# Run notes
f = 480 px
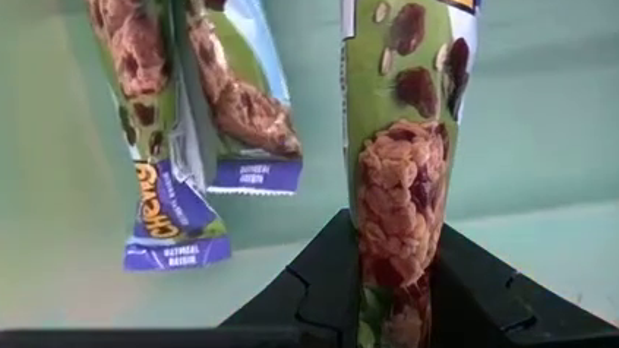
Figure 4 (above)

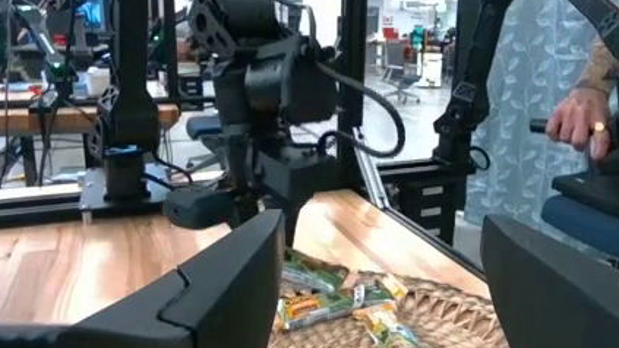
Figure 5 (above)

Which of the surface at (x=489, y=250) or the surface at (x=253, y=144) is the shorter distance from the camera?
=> The surface at (x=489, y=250).
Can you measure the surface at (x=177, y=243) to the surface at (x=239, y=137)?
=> Approximately 9.6 in.
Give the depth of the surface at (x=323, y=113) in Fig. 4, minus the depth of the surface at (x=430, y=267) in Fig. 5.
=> -14.4 in.
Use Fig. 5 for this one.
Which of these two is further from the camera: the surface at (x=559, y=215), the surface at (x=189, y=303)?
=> The surface at (x=559, y=215).
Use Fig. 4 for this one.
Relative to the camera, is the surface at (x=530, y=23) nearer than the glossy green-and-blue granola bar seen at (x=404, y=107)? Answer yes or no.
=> No.
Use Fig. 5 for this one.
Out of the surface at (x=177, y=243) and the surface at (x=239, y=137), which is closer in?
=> The surface at (x=239, y=137).
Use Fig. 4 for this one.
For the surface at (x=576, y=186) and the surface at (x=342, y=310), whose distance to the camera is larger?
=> The surface at (x=576, y=186).
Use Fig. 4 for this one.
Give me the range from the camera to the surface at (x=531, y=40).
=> Approximately 7.5 in.
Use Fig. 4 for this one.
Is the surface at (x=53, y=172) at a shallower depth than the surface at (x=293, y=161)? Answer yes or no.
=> No.
